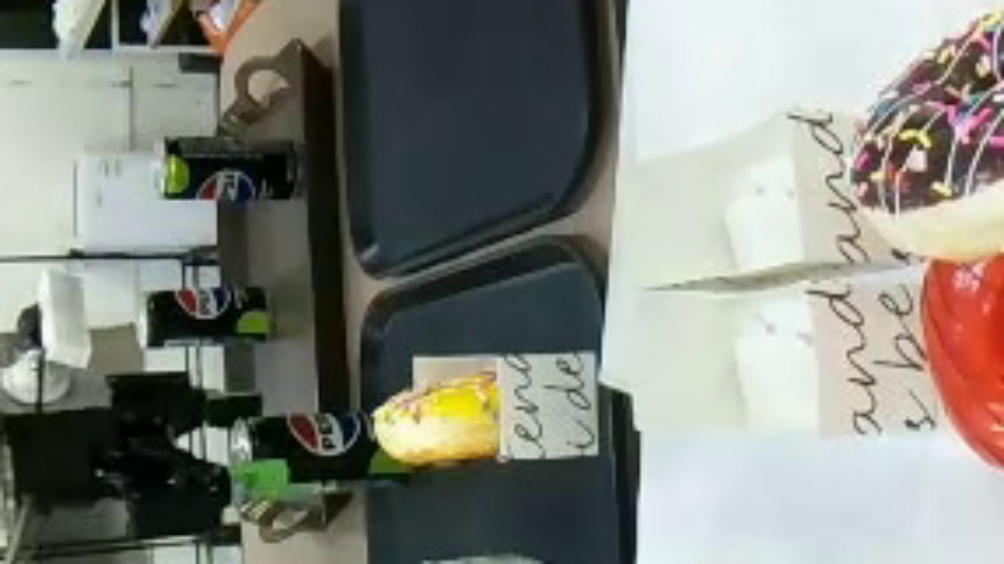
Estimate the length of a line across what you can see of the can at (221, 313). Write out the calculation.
Actual size ≈ 11.3 cm
Edge pixels: (142, 321), (268, 309)
Size in pixels = √((268 - 142)² + (321 - 309)²) = 127 px
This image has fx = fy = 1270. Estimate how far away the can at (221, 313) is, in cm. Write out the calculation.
Distance = focal length × actual size / size in pixels = 1270 × 11.3 / 127 = 113.0 cm
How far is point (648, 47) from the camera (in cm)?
52.3
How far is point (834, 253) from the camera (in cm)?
39.8
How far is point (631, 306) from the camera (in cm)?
52.6
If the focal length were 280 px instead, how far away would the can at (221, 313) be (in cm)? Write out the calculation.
Distance = focal length × actual size / size in pixels = 280 × 11.3 / 127 = 24.9 cm
